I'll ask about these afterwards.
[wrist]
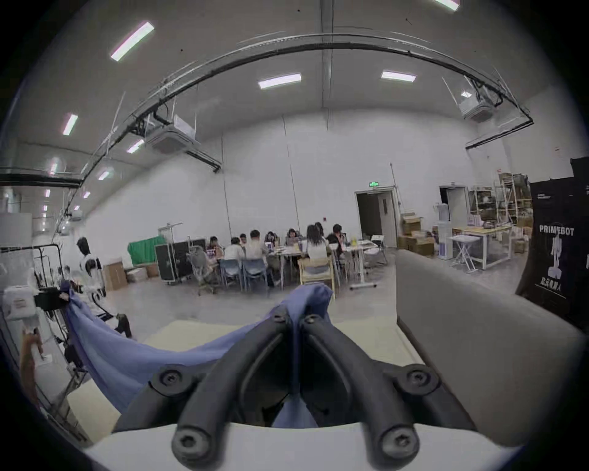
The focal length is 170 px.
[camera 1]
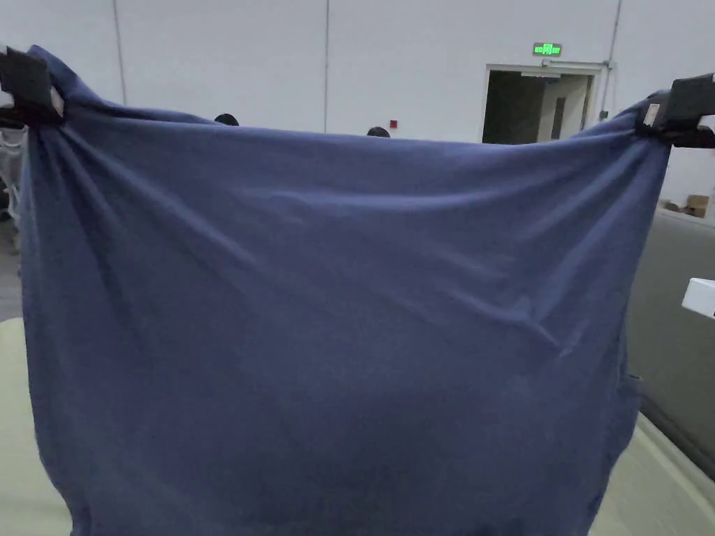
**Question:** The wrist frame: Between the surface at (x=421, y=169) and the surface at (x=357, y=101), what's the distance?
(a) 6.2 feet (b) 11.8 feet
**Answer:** b

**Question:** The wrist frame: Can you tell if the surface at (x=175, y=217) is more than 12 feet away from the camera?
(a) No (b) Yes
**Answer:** b

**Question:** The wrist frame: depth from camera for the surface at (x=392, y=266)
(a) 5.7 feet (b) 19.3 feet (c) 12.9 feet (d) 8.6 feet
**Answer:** c

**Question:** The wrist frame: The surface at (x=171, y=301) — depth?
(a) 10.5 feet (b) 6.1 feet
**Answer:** a

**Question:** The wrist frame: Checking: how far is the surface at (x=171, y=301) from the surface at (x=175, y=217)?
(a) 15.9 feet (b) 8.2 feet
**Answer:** a

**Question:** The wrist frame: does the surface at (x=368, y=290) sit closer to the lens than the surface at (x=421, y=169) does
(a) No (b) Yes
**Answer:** b

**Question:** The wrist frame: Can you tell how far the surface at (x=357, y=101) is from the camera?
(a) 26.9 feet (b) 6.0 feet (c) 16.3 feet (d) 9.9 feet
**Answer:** c

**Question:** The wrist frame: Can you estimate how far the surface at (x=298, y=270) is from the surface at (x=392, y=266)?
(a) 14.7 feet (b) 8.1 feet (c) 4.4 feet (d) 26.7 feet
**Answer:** b

